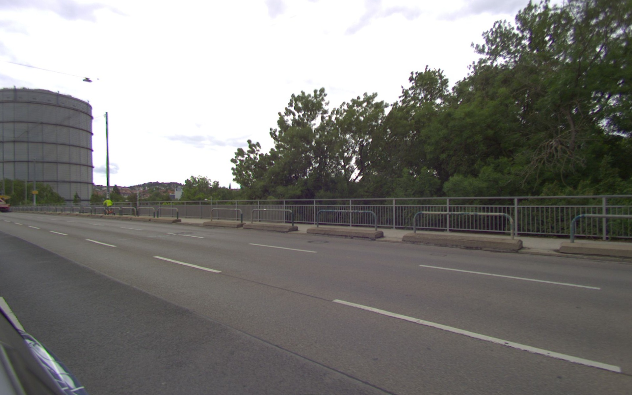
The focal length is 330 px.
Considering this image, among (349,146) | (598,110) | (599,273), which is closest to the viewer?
(599,273)

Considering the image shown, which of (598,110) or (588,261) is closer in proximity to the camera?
(588,261)

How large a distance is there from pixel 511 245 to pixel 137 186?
3245 centimetres

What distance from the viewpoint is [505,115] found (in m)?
15.7

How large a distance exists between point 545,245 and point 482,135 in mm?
6846

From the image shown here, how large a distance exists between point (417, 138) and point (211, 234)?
15.5 m

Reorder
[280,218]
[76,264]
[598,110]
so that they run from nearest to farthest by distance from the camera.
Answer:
[76,264]
[598,110]
[280,218]

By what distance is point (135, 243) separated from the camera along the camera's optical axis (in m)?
11.8

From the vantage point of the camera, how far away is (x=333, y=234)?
1264 cm

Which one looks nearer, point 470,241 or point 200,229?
point 470,241

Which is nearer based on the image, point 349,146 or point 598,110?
point 598,110

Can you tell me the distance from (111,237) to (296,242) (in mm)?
8154

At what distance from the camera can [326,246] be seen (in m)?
10.5

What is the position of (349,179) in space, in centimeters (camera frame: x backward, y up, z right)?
(-2066, 103, 239)

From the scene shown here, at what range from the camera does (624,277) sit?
5.90 m

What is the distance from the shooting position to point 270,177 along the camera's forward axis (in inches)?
847

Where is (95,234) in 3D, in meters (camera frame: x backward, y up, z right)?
(-15.36, -1.72, -10.06)

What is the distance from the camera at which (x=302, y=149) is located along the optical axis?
18397 millimetres

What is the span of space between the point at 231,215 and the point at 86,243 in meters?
10.7

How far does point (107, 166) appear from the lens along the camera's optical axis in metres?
39.4

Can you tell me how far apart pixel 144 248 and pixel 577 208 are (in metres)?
14.0

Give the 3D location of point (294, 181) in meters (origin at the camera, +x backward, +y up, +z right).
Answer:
(-22.60, 1.01, -1.13)

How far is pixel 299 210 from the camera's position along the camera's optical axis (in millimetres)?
20348
